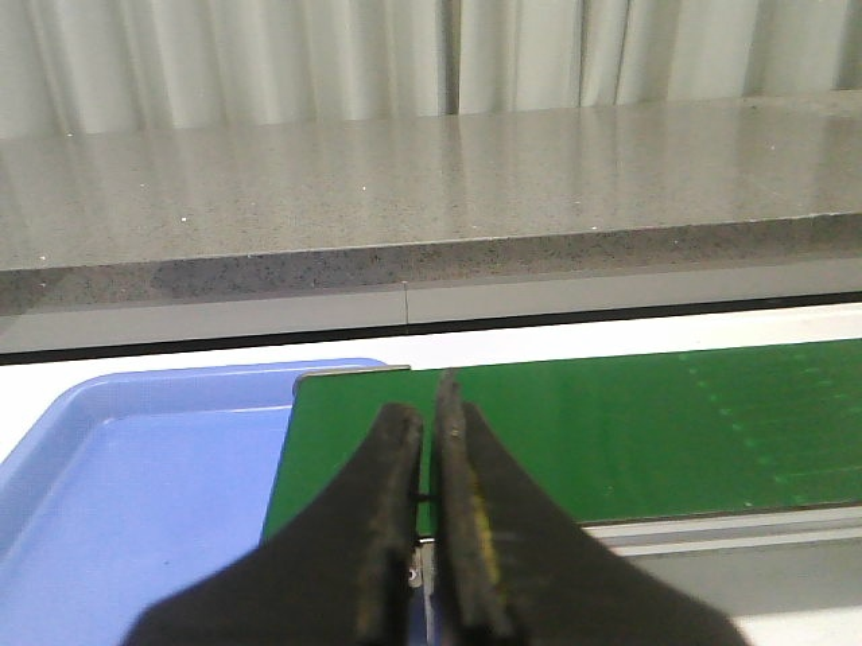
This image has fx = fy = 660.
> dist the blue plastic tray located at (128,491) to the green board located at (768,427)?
15.9 inches
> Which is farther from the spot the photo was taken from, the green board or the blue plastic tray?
the blue plastic tray
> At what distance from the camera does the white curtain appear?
43.6 inches
